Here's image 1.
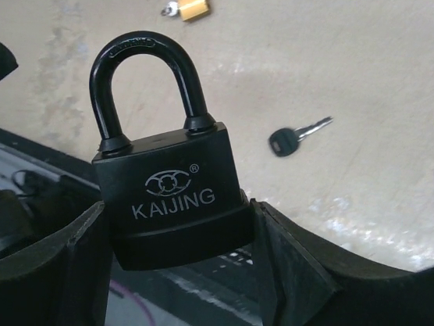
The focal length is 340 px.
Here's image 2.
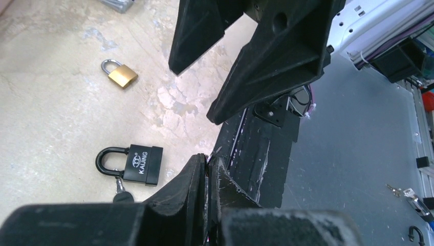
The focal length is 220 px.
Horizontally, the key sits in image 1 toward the right.
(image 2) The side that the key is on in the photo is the left.
